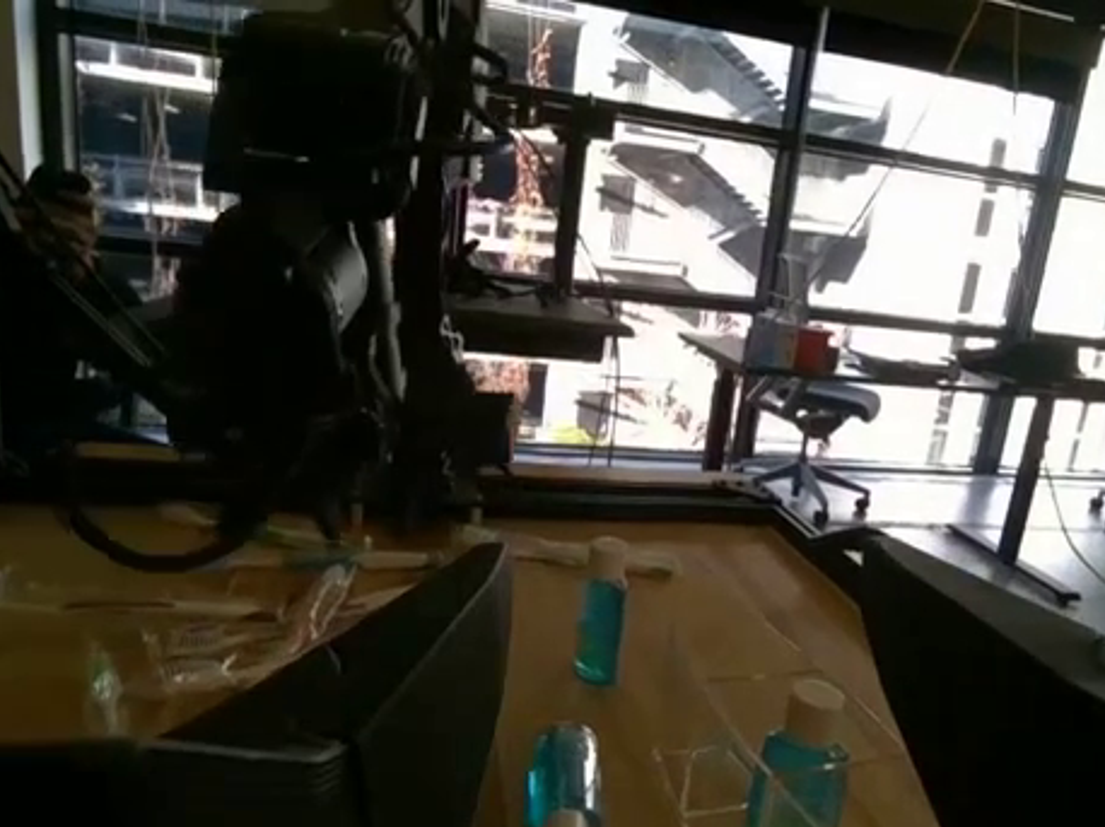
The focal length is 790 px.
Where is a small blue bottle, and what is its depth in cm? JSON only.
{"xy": [597, 661], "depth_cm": 49.6}
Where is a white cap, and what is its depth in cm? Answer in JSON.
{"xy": [816, 702], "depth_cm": 32.9}
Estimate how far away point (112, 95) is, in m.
3.113
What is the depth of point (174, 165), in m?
3.227
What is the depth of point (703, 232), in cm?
379.0
